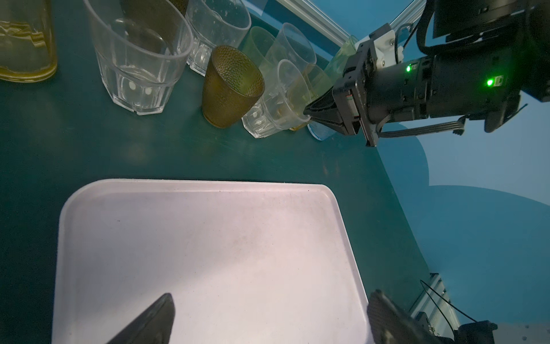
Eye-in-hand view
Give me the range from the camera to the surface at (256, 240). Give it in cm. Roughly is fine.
26 cm
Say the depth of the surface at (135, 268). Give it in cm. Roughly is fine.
18 cm
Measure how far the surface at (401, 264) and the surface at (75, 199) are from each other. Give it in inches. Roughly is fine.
24 in
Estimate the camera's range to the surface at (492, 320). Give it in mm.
512 mm
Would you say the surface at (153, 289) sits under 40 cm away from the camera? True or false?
true
